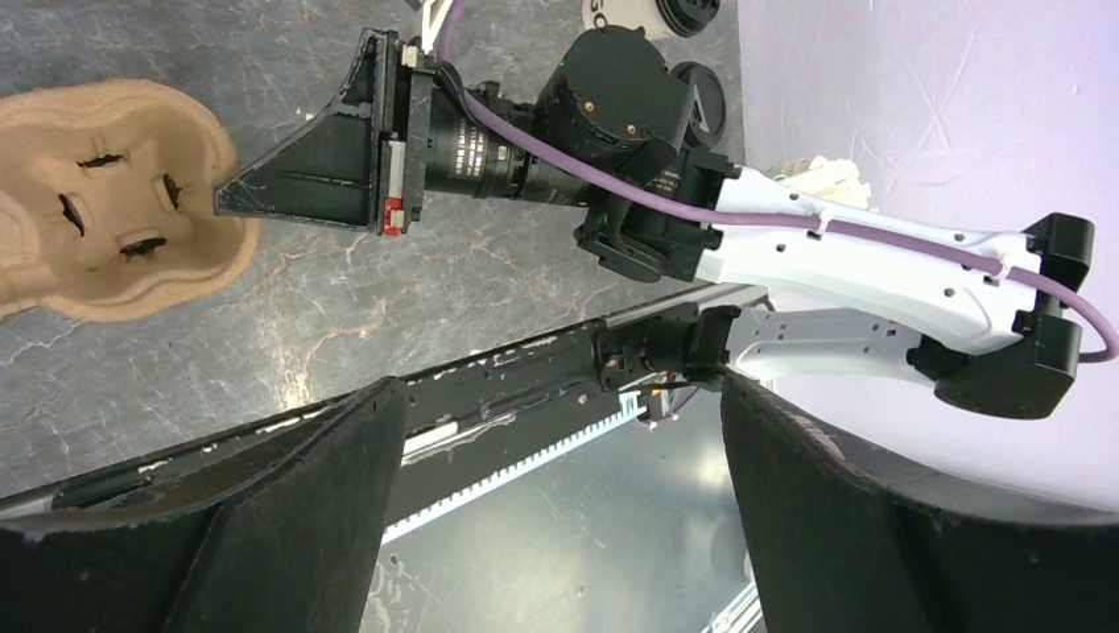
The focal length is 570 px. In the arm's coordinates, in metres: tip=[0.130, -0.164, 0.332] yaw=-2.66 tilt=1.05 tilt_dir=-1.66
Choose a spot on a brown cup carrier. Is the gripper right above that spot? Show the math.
Brown cup carrier: pixel (118, 157)
Where the gripper would land: (230, 324)
Offset right in the picture ≈ -0.061 m
Offset up in the picture ≈ 0.097 m
Picture right, in the arm's axes = (cos(yaw), sin(yaw)) = (cos(-2.66), sin(-2.66)) = (-0.886, -0.463)
Picture up, in the arm's axes = (-sin(yaw), cos(yaw)) = (0.463, -0.886)
Move = offset right × picture right + offset up × picture up = -0.061 × (-0.886, -0.463) + 0.097 × (0.463, -0.886) = (0.099, -0.058) m
Goal = tip + move = (0.130, -0.164) + (0.099, -0.058) = (0.229, -0.222) m
Distance to move = √(0.099² + (-0.058)²) = 0.115 m
Lined up (within 0.02 m)? 0.115 ≥ 0.02, so no
